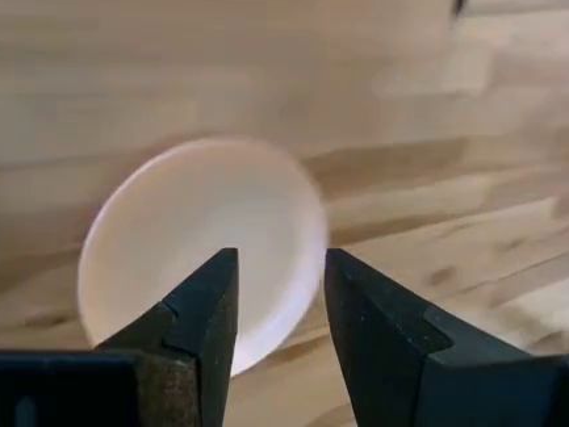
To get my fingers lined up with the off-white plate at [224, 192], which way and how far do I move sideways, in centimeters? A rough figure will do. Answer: left 3
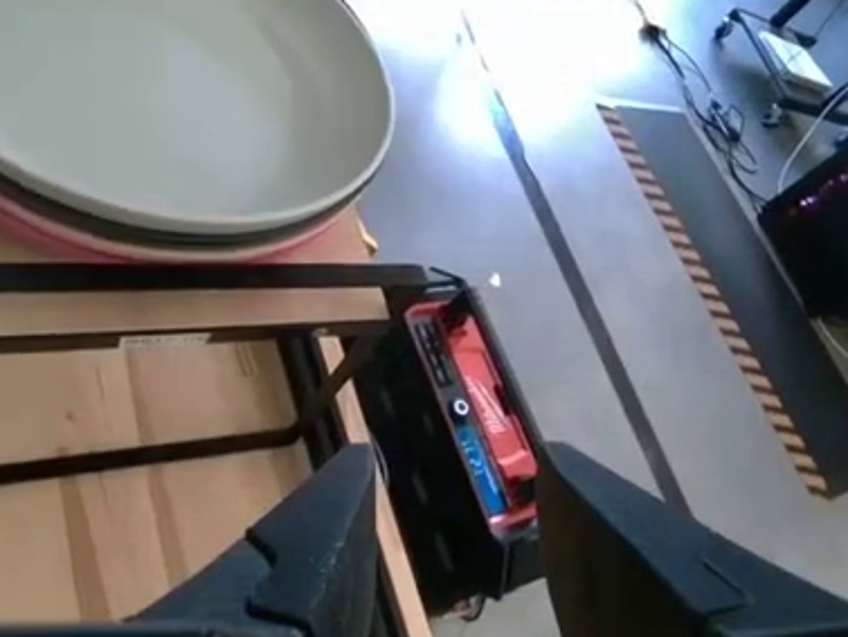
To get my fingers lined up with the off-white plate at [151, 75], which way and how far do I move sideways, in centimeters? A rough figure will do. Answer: left 11
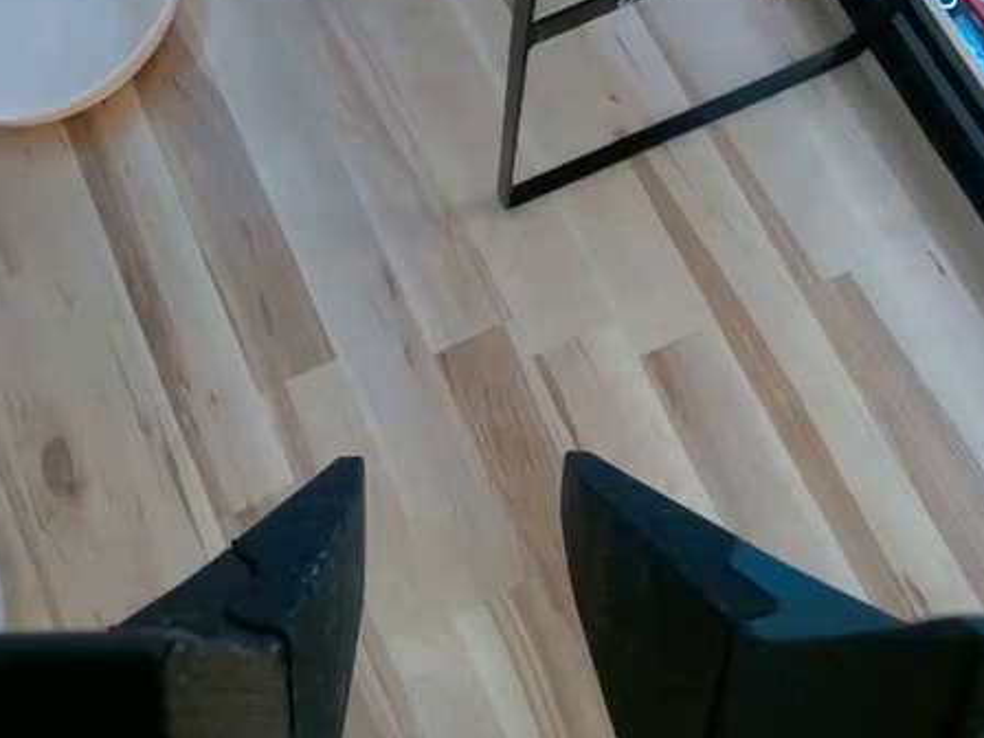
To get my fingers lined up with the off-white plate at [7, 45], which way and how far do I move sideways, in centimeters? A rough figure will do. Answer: left 24
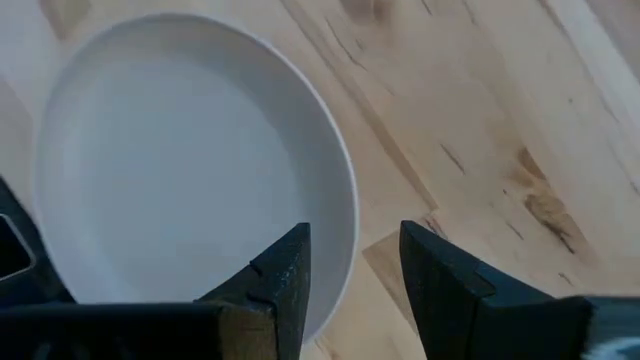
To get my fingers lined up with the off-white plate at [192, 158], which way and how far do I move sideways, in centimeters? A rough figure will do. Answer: left 8
